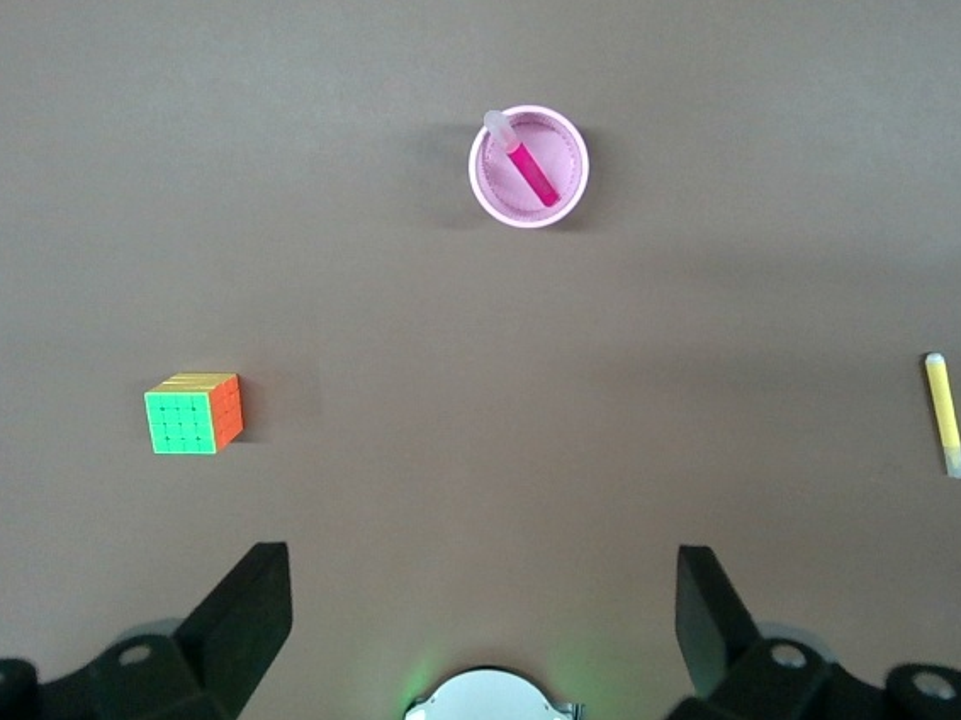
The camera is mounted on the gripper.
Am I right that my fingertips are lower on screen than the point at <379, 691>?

no

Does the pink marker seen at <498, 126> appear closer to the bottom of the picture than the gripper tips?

no

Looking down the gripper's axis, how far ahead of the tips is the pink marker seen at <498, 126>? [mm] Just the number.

328

